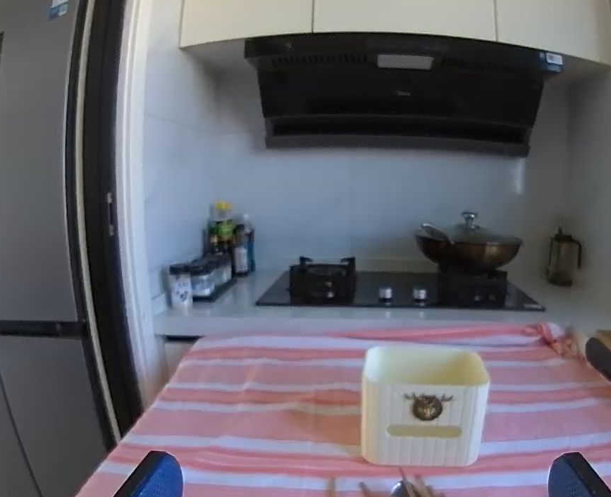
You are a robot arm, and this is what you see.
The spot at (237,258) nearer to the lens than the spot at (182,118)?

no

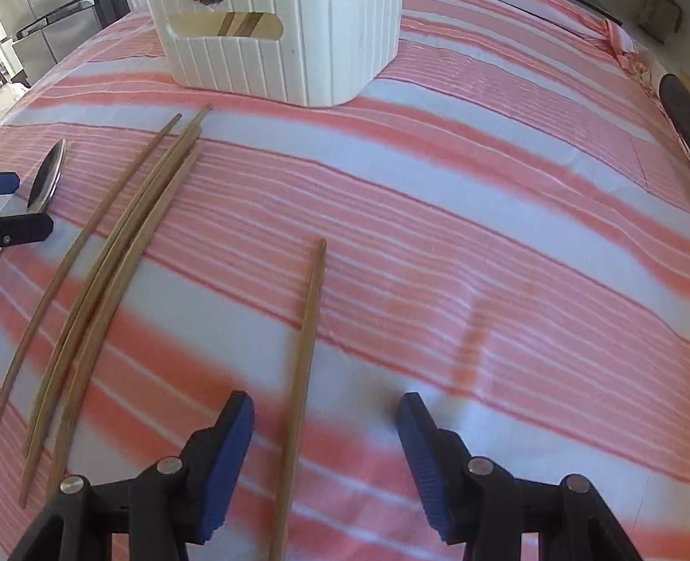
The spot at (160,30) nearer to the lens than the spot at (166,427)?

no

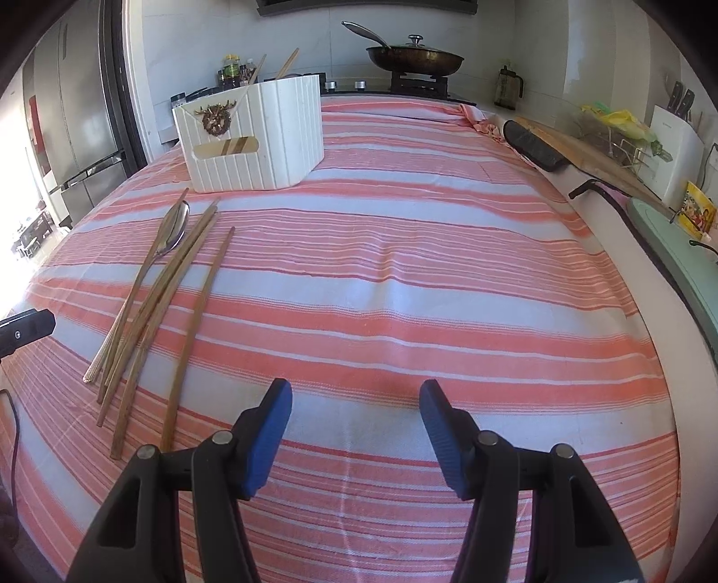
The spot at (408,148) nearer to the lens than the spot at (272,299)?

no

